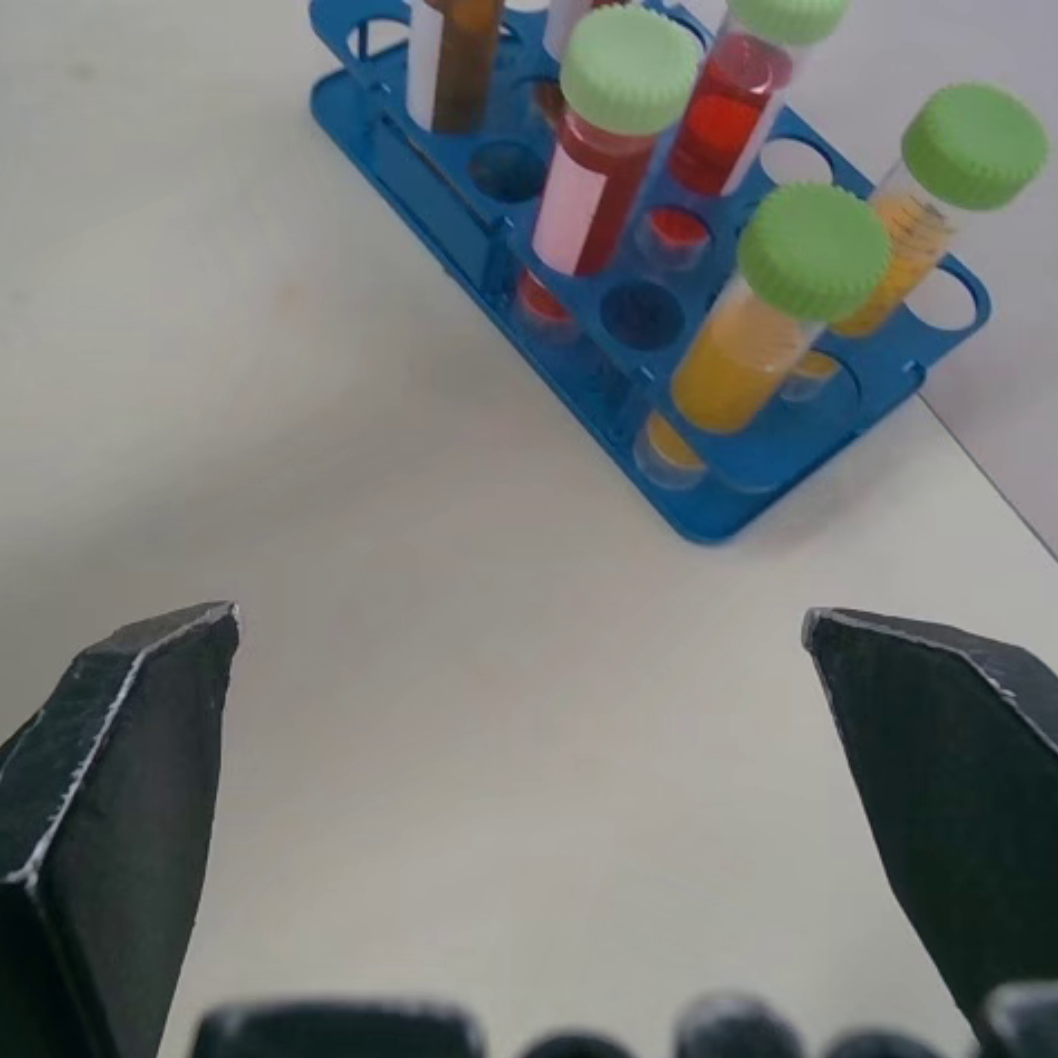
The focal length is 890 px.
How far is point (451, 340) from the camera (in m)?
0.327
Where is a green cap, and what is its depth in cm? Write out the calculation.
Position in the image: (974, 146)
Endpoints: (924, 106), (1025, 187)
Size in the image = sqrt((1025 - 924)^2 + (187 - 106)^2) = 129 px
True size: about 3.3 cm
Depth = focal length * true size / size in the image = 890 * 3.3 / 129 = 22.8 cm
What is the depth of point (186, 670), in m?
0.085
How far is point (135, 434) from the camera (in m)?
0.292
